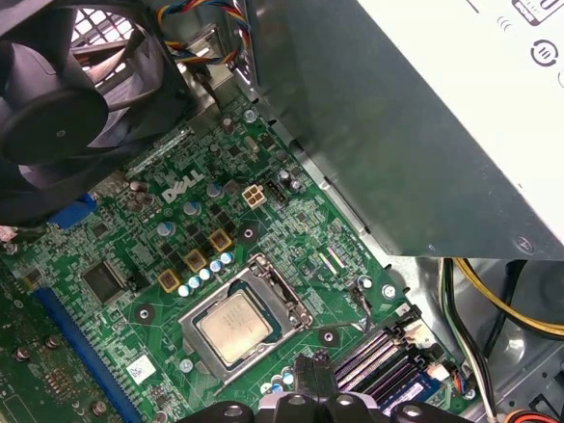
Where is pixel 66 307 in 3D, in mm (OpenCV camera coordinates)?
(-125, 56, 220)

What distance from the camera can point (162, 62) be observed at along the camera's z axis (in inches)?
5.75

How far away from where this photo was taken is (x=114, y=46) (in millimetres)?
152

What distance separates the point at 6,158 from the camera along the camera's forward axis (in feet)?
0.41

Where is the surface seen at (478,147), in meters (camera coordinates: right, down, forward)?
(0.045, -0.015, 0.086)

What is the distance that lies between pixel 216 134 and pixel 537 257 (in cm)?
18.2

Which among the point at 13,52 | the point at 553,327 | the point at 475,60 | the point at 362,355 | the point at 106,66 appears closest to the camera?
the point at 475,60

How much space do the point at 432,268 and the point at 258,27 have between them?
168 millimetres

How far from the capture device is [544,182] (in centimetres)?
8.4

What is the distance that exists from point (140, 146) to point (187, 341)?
4.38 inches

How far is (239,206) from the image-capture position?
227 millimetres

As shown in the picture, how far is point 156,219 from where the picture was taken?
0.743 ft

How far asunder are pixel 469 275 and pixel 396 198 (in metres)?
0.07

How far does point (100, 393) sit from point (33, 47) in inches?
6.83

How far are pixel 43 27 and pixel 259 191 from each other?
13.7 cm

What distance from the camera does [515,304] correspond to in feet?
0.76

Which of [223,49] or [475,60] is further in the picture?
[223,49]

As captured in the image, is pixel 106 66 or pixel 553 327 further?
pixel 553 327

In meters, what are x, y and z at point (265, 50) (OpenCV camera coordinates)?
(-0.007, -0.073, 0.173)

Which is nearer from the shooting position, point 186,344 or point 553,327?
point 553,327

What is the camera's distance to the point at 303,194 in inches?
9.00

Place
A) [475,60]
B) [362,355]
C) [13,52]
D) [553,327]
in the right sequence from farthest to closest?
[362,355] > [553,327] > [13,52] > [475,60]

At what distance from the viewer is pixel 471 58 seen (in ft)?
0.29
